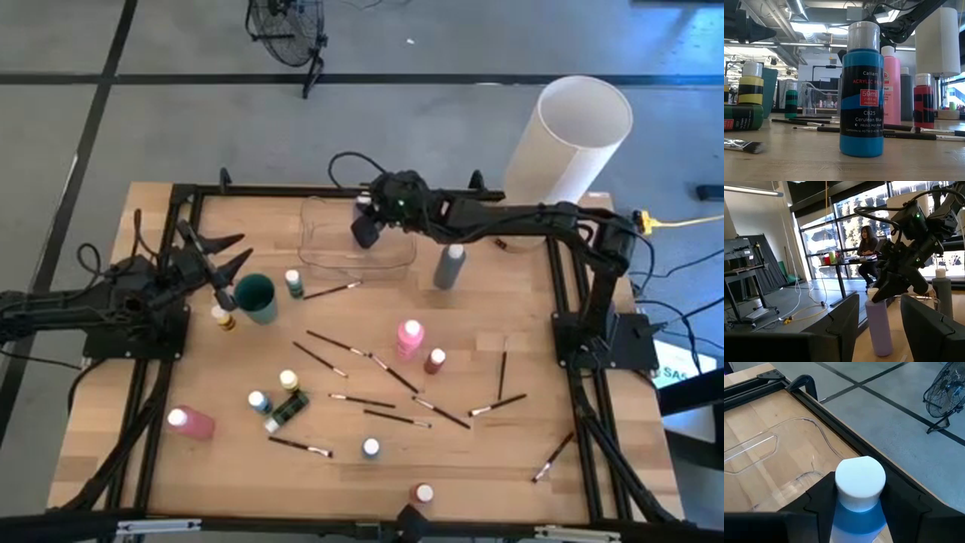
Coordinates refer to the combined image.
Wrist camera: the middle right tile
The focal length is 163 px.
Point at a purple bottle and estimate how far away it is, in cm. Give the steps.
Pixel: (879, 326)
Opposite edges: (868, 322), (888, 319)
Span in pixels = √((888 - 868)² + (322 - 319)²) = 20 px
Real span ≈ 4.8 cm
Depth = focal length × real span / span in pixels = 163 × 4.8 / 20 = 39.1 cm
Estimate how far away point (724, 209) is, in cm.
392.1
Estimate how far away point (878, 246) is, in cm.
38.0
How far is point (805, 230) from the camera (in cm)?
478.5
